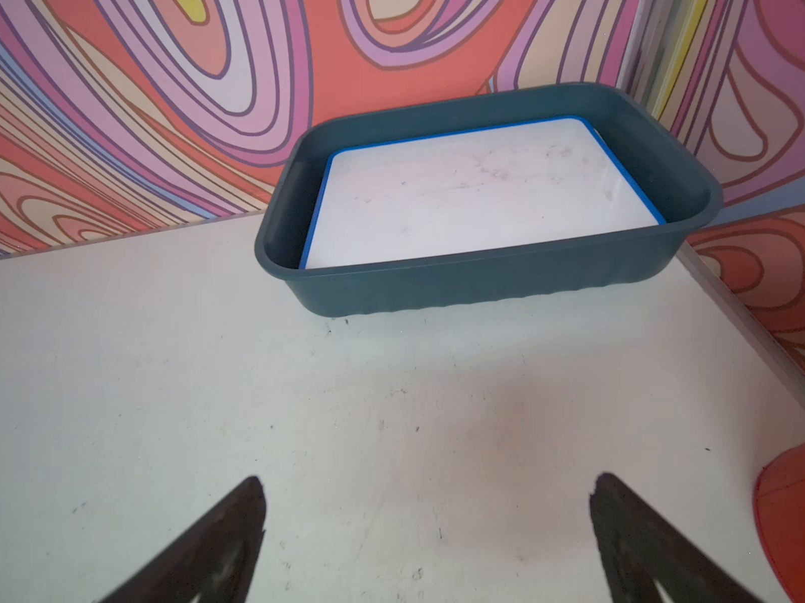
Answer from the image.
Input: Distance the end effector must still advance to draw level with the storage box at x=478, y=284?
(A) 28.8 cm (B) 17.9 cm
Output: (B) 17.9 cm
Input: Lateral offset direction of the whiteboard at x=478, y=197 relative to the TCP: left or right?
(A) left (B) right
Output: (B) right
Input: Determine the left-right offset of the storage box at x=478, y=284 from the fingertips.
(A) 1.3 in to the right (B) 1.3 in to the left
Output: (A) 1.3 in to the right
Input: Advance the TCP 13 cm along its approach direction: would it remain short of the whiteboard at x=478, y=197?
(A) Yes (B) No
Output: (A) Yes
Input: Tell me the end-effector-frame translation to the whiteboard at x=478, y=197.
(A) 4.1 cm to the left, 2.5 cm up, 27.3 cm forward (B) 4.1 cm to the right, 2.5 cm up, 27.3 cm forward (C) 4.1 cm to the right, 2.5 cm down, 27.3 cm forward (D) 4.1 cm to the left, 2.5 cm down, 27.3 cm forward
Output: (B) 4.1 cm to the right, 2.5 cm up, 27.3 cm forward
